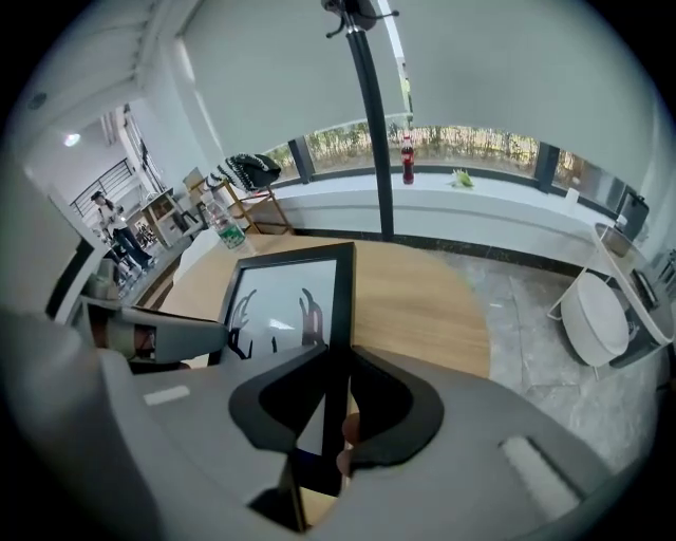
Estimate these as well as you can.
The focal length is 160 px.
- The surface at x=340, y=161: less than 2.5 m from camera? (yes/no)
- Yes
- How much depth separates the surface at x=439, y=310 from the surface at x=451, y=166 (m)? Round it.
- 0.51 m
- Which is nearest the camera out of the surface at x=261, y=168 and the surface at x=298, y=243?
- The surface at x=298, y=243
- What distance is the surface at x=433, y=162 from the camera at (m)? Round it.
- 0.79 m
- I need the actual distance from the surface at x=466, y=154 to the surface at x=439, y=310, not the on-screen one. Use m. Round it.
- 1.06 m
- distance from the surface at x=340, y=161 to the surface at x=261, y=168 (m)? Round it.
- 0.59 m
